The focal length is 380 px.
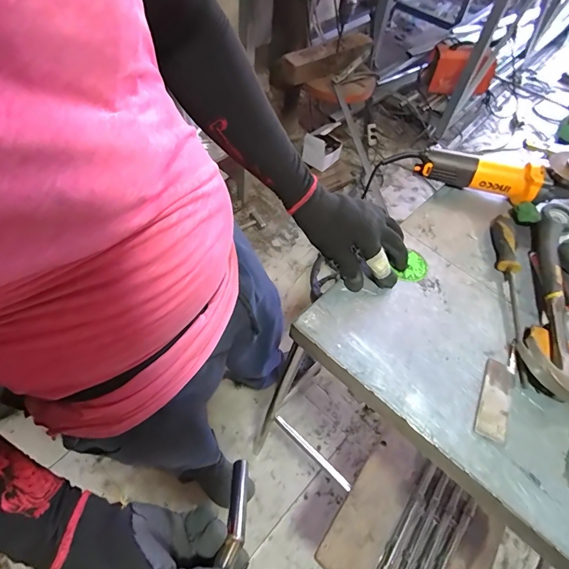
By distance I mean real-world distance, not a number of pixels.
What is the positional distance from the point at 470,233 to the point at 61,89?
25.10 inches

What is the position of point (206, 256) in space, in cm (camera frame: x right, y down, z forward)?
(-7.1, -2.5, 34.8)

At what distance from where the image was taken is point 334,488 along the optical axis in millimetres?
1200

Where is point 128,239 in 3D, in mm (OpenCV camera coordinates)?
(-114, -33, 280)

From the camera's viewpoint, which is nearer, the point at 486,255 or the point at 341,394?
the point at 486,255

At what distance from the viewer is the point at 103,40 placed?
0.21 m

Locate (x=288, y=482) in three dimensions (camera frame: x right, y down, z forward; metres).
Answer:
(0.011, 0.633, 1.224)

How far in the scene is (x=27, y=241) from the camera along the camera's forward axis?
20.8 cm

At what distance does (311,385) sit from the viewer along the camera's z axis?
1.39 m

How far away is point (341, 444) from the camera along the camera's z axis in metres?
1.30

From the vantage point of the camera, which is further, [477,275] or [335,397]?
[335,397]

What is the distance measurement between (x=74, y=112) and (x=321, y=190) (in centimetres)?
36.1

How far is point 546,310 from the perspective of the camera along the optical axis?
564 millimetres

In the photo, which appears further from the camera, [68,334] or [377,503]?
[377,503]

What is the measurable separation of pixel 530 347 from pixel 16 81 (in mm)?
571

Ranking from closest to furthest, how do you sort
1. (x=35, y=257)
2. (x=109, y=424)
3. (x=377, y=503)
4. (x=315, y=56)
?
(x=35, y=257)
(x=109, y=424)
(x=377, y=503)
(x=315, y=56)

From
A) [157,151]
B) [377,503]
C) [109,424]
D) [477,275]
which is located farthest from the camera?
[377,503]

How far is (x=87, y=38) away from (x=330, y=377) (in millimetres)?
1323

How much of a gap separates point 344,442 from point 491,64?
2.24 meters

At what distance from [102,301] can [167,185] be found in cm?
10.0

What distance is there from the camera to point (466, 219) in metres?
0.69

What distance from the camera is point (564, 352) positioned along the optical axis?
51.0cm

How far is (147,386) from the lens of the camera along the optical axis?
0.37m
